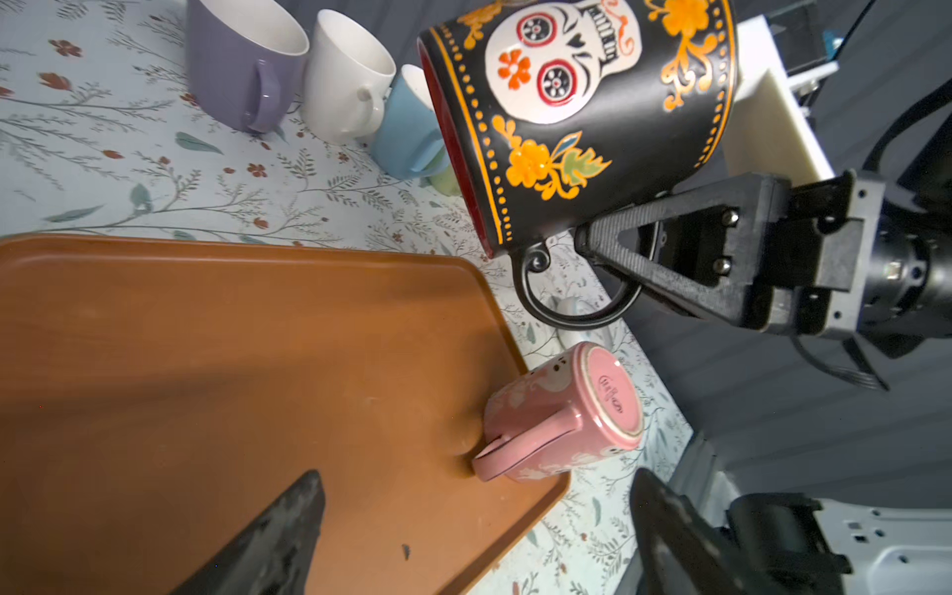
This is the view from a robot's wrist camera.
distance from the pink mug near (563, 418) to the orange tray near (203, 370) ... 0.241 metres.
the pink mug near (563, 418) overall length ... 0.138 metres.
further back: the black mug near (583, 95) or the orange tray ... The orange tray.
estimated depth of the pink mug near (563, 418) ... 0.249 metres.
